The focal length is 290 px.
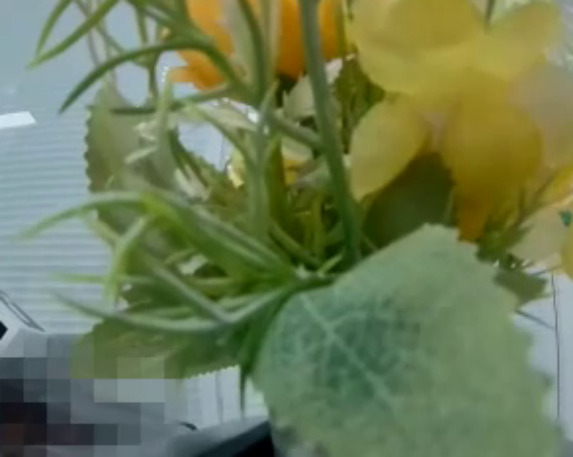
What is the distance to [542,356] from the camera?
27.72 inches

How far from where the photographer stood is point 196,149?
0.724 meters

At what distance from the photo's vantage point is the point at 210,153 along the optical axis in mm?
715

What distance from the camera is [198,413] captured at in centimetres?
54.2

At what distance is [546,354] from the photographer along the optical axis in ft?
2.313

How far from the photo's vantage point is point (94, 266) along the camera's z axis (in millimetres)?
617

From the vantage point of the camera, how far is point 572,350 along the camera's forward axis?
0.695 meters
